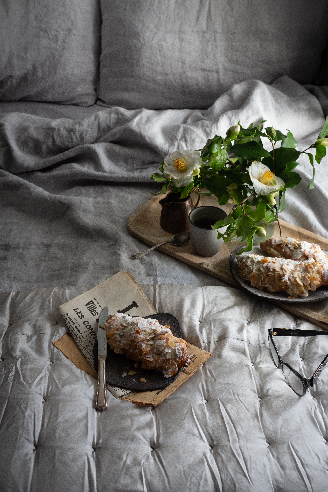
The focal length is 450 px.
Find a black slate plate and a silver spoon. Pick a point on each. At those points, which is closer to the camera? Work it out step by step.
Black slate plate: pixel (124, 361), depth: about 73.1 cm
Silver spoon: pixel (174, 240), depth: about 95.4 cm
Depths: 73.1 < 95.4
Closer to the camera: black slate plate
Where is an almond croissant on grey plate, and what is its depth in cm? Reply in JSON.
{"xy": [146, 343], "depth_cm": 71.4}
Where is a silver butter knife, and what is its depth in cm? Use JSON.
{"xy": [102, 362], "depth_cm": 71.1}
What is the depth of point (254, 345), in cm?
76.0
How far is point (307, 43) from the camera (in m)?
1.319
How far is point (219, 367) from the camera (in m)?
0.724
